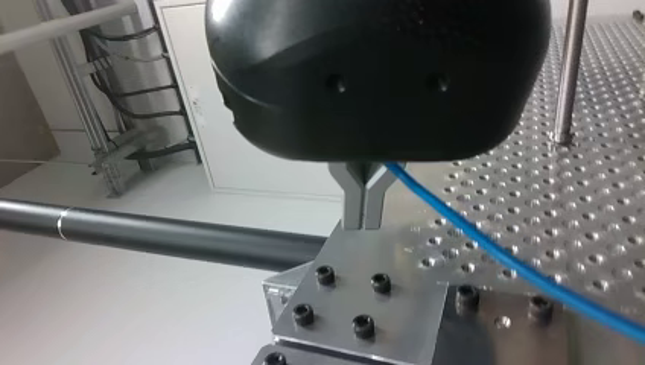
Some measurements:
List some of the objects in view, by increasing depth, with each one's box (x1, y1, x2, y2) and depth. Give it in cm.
1. gray metal plate: [432, 287, 569, 365]; 19.4 cm
2. black bolt: [528, 295, 554, 324]; 19.5 cm
3. black bolt: [456, 284, 479, 310]; 20.7 cm
4. black bolt: [353, 315, 374, 339]; 21.0 cm
5. gray metal plate: [274, 228, 447, 363]; 21.2 cm
6. black bolt: [292, 304, 315, 327]; 21.5 cm
7. black bolt: [371, 274, 391, 295]; 22.8 cm
8. black bolt: [316, 266, 335, 286]; 24.0 cm
9. gray metal plate: [383, 17, 645, 319]; 27.0 cm
10. metal post: [552, 0, 589, 144]; 32.0 cm
11. black tube: [0, 199, 326, 271]; 33.2 cm
12. metal post: [0, 0, 137, 55]; 143.2 cm
13. white cabinet: [157, 2, 341, 199]; 173.5 cm
14. metal post: [35, 0, 125, 196]; 181.3 cm
15. black tube: [126, 141, 196, 160]; 199.4 cm

